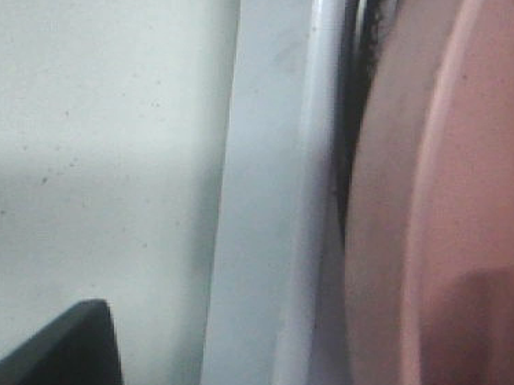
1. Measure how far the plate at (502, 201) is from the gripper's fingertips.
Distance from the fingertips to the plate at (502, 201): 48 mm.
